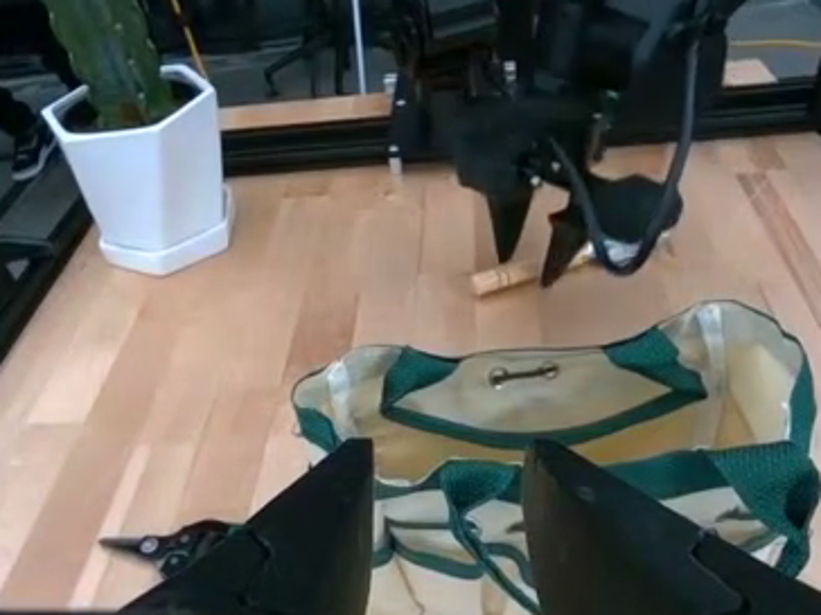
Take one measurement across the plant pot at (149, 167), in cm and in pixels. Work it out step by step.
Actual size ≈ 12.5 cm
Opposite edges: (85, 197), (220, 140)
Apparent size = sqrt((220 - 85)^2 + (197 - 140)^2) = 147 px
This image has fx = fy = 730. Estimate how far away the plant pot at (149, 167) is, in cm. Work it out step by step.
Distance from the camera = focal length * actual size / apparent size = 730 * 12.5 / 147 = 62.1 cm
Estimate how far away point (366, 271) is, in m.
0.633
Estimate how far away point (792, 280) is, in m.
0.557
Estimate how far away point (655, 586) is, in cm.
6.5
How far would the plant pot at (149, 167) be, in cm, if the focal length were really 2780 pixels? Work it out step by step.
Distance from the camera = focal length * actual size / apparent size = 2780 * 12.5 / 147 = 236.4 cm
